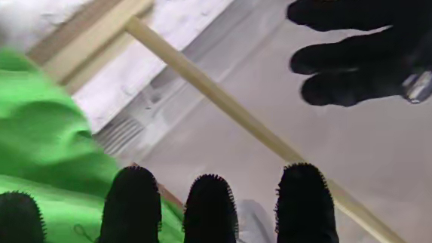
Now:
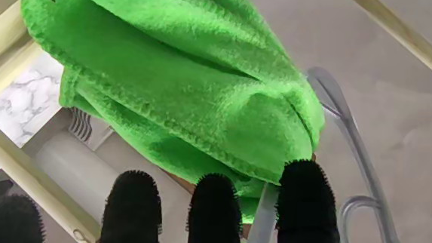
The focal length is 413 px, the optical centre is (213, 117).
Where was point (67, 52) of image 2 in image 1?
out of view
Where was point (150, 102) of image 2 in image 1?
out of view
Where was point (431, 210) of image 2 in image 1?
out of view
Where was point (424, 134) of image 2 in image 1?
[376, 241]
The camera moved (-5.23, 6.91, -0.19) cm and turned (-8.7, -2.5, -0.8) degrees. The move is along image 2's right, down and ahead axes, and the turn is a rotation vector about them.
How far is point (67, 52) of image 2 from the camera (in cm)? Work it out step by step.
Same point in image 1: out of view, so can't triangulate
Estimated depth ≈ 20.3 cm
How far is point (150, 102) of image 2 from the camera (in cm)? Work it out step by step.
Same point in image 1: out of view, so can't triangulate
Estimated depth ≈ 19.8 cm
